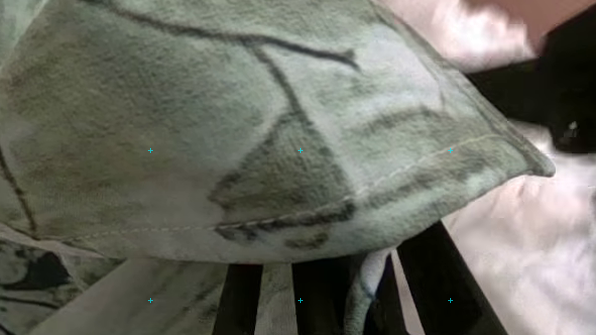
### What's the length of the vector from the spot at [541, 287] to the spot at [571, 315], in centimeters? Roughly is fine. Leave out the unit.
7

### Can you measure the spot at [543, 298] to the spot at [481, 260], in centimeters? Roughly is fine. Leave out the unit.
11

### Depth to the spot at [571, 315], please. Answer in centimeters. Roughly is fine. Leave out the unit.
106

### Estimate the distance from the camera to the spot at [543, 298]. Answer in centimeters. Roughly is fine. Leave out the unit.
105

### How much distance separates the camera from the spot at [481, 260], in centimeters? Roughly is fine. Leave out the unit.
104

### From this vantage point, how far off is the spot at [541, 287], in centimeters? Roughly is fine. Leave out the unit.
106

